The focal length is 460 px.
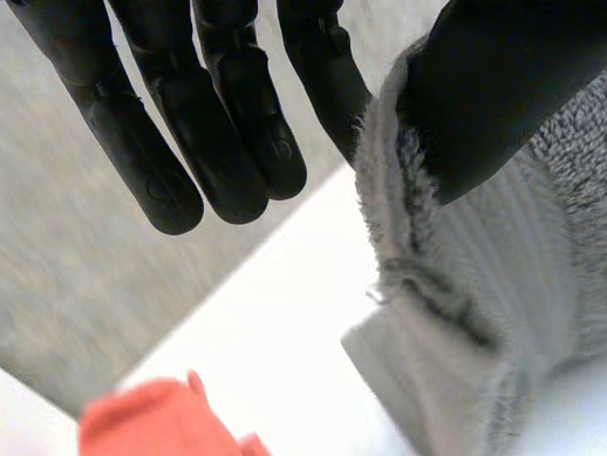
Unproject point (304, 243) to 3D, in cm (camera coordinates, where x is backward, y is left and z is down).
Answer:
(-64.9, 0.0, 2.1)

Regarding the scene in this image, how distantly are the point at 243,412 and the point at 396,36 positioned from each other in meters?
0.586

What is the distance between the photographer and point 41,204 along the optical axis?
1.810 ft

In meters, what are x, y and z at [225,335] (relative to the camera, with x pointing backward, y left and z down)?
(-0.565, 0.096, 0.133)

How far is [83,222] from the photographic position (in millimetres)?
574

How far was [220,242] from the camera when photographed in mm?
649

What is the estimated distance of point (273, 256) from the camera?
66.1 cm

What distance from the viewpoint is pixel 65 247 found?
57.0 centimetres

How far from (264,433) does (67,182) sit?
1.259ft

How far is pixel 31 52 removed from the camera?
0.514 metres

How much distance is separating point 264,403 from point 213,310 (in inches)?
8.67

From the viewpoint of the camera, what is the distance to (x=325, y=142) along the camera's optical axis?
69.6 centimetres

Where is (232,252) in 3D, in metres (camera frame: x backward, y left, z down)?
(-0.659, 0.102, 0.035)

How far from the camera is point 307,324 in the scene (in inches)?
19.56

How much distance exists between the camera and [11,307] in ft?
1.824

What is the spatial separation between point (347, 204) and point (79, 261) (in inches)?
14.49

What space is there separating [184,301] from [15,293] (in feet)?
0.683

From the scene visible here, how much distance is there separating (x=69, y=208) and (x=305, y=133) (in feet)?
1.101
